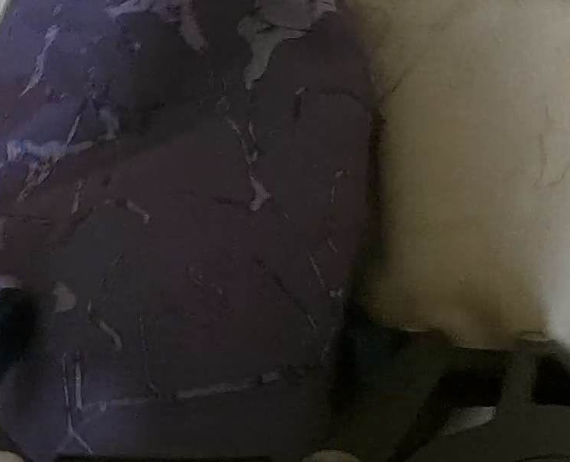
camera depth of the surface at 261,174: 0.115 metres
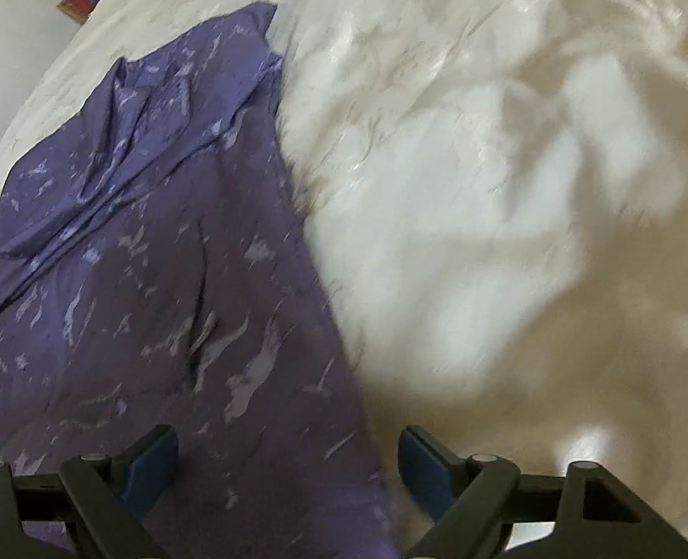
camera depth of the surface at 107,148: 0.353 metres
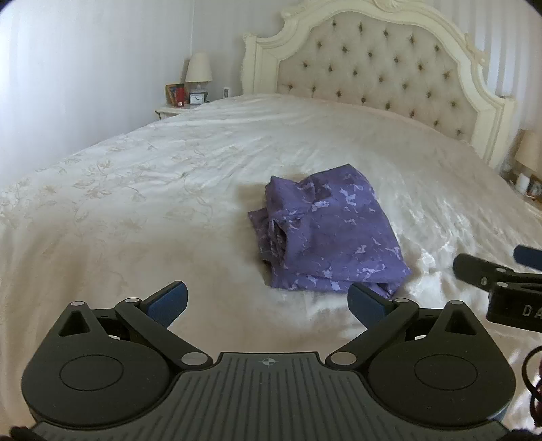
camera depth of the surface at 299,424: 0.043 metres
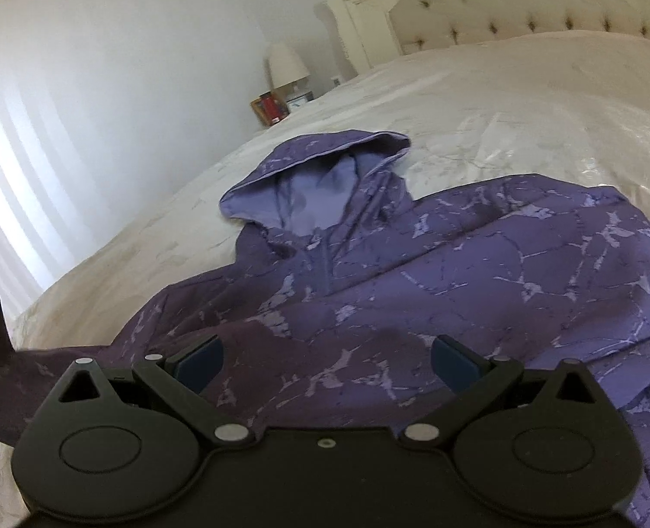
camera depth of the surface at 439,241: 0.220 metres
